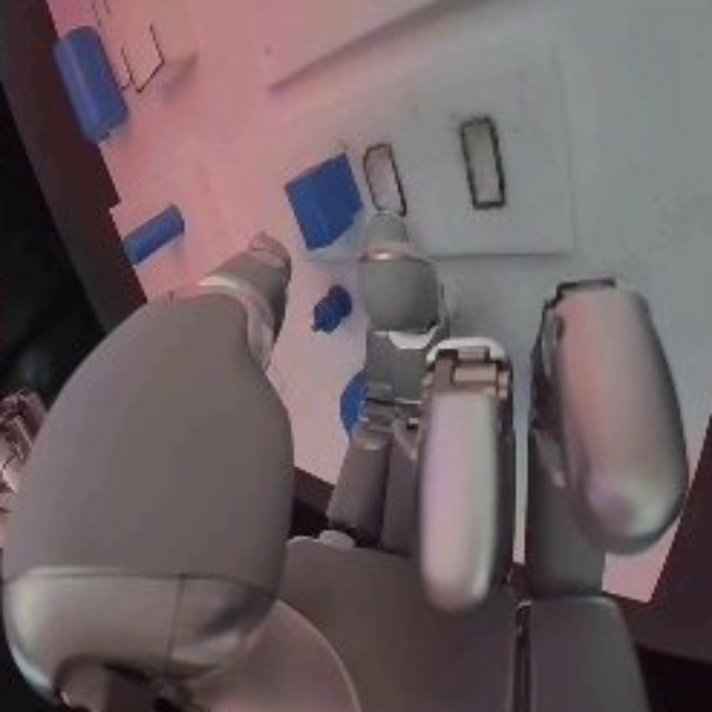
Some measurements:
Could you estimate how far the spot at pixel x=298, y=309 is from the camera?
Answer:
230 millimetres.
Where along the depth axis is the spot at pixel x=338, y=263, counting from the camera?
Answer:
192 millimetres.
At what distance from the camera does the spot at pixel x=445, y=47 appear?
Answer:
110 millimetres.
